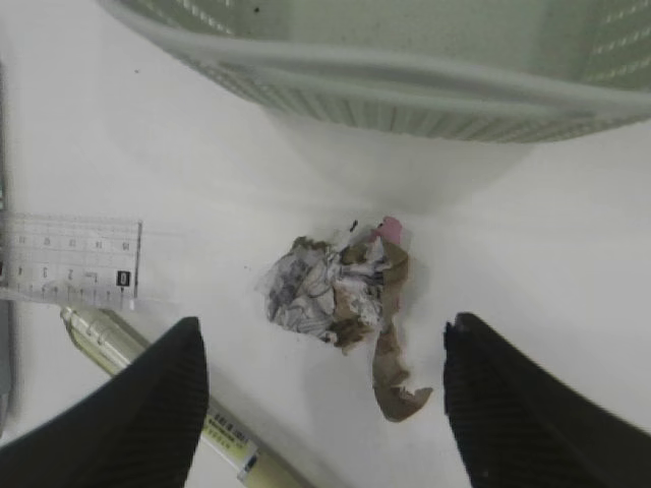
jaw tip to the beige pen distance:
9 cm
